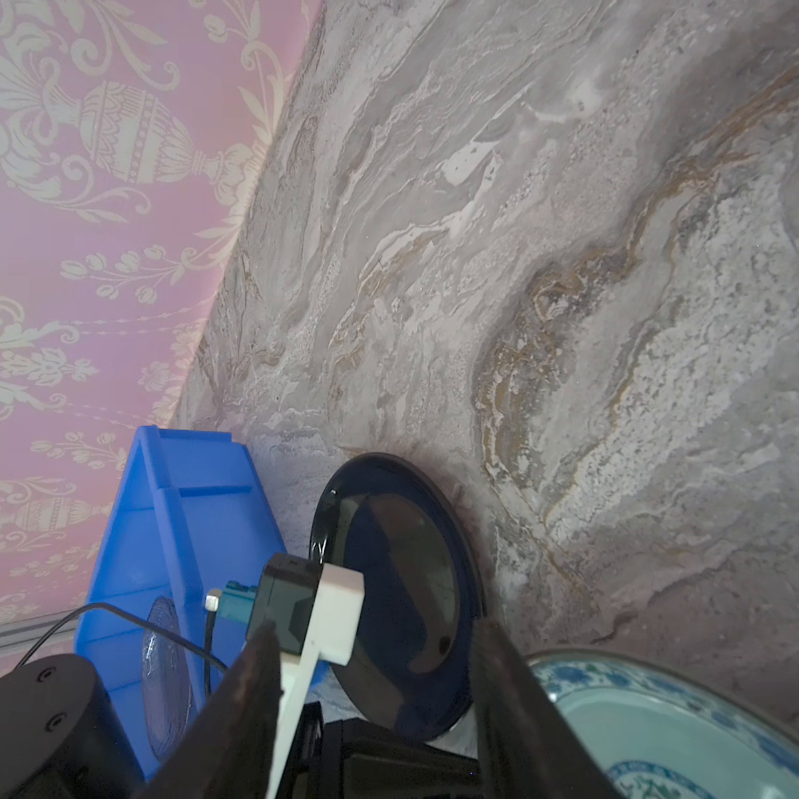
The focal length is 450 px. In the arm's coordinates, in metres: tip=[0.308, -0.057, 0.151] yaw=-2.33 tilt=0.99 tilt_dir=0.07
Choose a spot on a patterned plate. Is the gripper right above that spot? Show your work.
Patterned plate: pixel (674, 742)
Where the gripper would land: (627, 557)
Gap right in the image: about 0.016 m
Gap up in the image: about -0.053 m
Image right, in the arm's axes = (cos(yaw), sin(yaw)) = (cos(-2.33), sin(-2.33)) = (-0.688, -0.725)
Image up, in the arm's axes = (-sin(yaw), cos(yaw)) = (0.725, -0.688)
Move = gap right * image right + gap up * image up = 0.016 * (-0.688, -0.725) + (-0.053) * (0.725, -0.688) = (-0.049, 0.025) m
New position = tip + move = (0.308, -0.057) + (-0.049, 0.025) = (0.259, -0.032) m
Length of the move = sqrt((-0.049)^2 + 0.025^2) = 0.055 m
Lined up (within 0.02 m)? 0.055 >= 0.02, so no
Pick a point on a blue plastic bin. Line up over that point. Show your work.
Blue plastic bin: pixel (190, 536)
Where the gripper would land: (627, 557)
Gap right in the image: about -0.273 m
Gap up in the image: about -0.016 m (measured in the arm's xy plane; from this camera angle, the point appears above the landing spot)
Image right, in the arm's axes = (cos(yaw), sin(yaw)) = (cos(-2.33), sin(-2.33)) = (-0.688, -0.725)
Image up, in the arm's axes = (-sin(yaw), cos(yaw)) = (0.725, -0.688)
Move = gap right * image right + gap up * image up = -0.273 * (-0.688, -0.725) + (-0.016) * (0.725, -0.688) = (0.176, 0.209) m
New position = tip + move = (0.308, -0.057) + (0.176, 0.209) = (0.484, 0.152) m
Length of the move = sqrt(0.176^2 + 0.209^2) = 0.273 m
Lined up already (within 0.02 m)? 0.273 >= 0.02, so no
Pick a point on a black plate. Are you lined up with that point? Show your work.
Black plate: pixel (385, 525)
Where the gripper would land: (627, 557)
Gap right in the image: about -0.139 m
Gap up in the image: about -0.001 m
Image right, in the arm's axes = (cos(yaw), sin(yaw)) = (cos(-2.33), sin(-2.33)) = (-0.688, -0.725)
Image up, in the arm's axes = (-sin(yaw), cos(yaw)) = (0.725, -0.688)
Move = gap right * image right + gap up * image up = -0.139 * (-0.688, -0.725) + (-0.001) * (0.725, -0.688) = (0.095, 0.101) m
New position = tip + move = (0.308, -0.057) + (0.095, 0.101) = (0.403, 0.044) m
Length of the move = sqrt(0.095^2 + 0.101^2) = 0.139 m
Lined up (within 0.02 m)? 0.139 >= 0.02, so no
